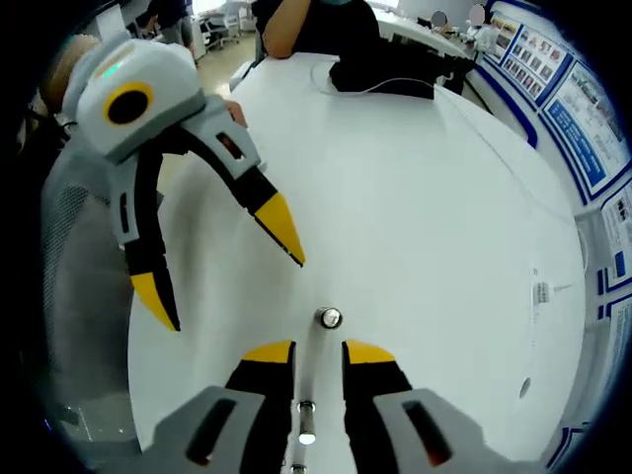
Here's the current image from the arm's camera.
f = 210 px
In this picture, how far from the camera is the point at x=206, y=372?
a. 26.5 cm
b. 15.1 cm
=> b. 15.1 cm
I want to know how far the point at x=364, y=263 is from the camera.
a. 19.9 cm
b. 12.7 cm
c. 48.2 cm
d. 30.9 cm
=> a. 19.9 cm
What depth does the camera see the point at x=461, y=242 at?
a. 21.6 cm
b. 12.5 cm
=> a. 21.6 cm
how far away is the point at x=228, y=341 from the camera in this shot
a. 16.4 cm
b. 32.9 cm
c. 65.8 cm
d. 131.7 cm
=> a. 16.4 cm
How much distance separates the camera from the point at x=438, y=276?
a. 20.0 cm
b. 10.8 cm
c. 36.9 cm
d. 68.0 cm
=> a. 20.0 cm
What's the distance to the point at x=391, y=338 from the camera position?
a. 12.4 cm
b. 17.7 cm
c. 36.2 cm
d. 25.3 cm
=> b. 17.7 cm
